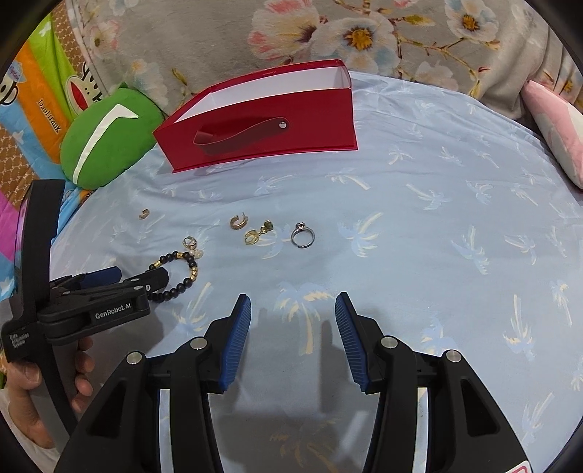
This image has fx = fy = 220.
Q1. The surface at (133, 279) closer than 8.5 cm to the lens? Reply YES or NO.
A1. NO

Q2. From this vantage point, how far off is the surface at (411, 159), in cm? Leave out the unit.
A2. 25.8

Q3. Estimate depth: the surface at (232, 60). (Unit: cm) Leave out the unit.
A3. 41.7

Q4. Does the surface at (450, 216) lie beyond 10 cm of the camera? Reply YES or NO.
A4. YES

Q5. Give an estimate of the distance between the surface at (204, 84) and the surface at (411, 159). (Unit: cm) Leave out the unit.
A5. 55.6

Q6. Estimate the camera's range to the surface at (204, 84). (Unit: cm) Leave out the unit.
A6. 46.9

